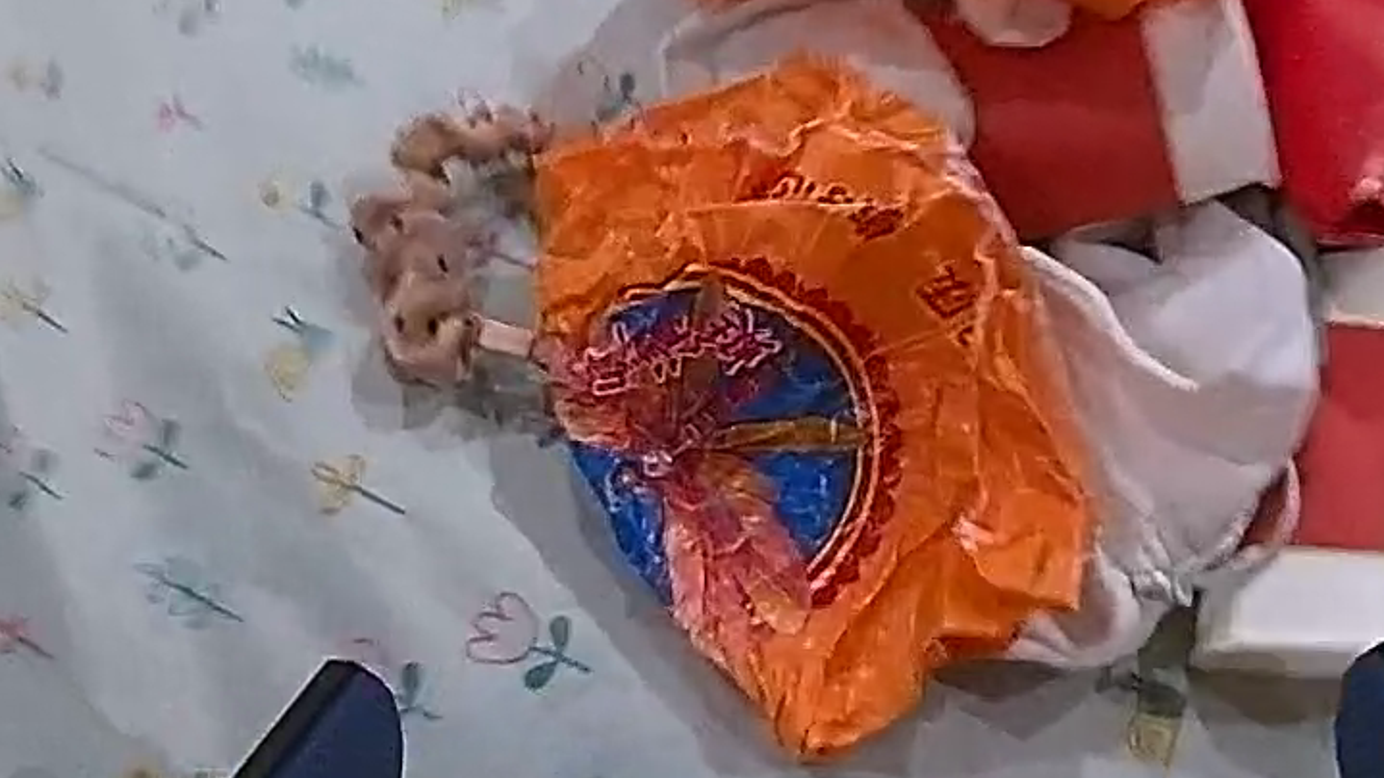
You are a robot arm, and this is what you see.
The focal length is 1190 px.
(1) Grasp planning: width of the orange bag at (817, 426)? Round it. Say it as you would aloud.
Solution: Nine centimetres.
